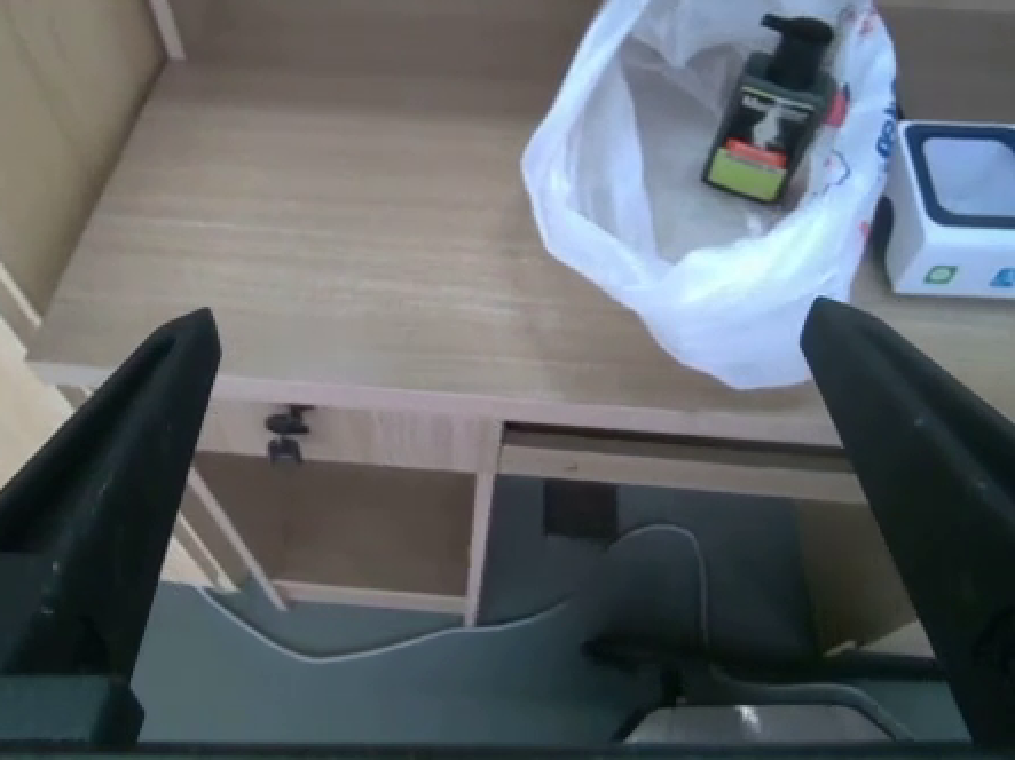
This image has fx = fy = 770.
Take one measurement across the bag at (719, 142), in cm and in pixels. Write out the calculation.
Physical size ≈ 21.8 cm
Endpoints: (569, 70), (870, 216)
Size in pixels = √((870 − 569)² + (216 − 70)²) = 335 px
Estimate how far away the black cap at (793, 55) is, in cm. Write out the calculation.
Physical size ≈ 4.2 cm
Endpoints: (790, 88), (798, 20)
Size in pixels = √((798 − 790)² + (88 − 20)²) = 68 px
Depth = focal length × physical size ÷ size in pixels = 770 × 4.2 ÷ 68 = 47.6 cm
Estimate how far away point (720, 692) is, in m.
1.04
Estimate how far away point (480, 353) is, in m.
0.50
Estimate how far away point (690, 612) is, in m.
1.10
